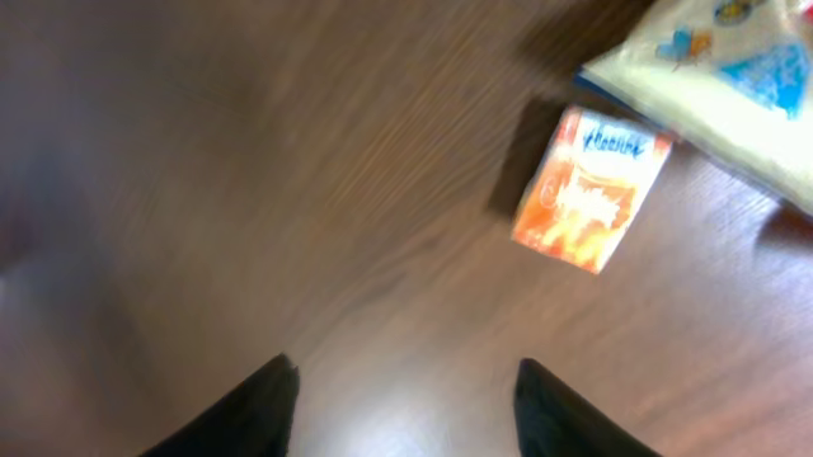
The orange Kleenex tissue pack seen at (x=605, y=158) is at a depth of 20.3 cm.
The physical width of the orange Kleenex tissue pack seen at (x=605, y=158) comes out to 5.3 cm.
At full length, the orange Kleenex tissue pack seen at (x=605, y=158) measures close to 7.7 cm.
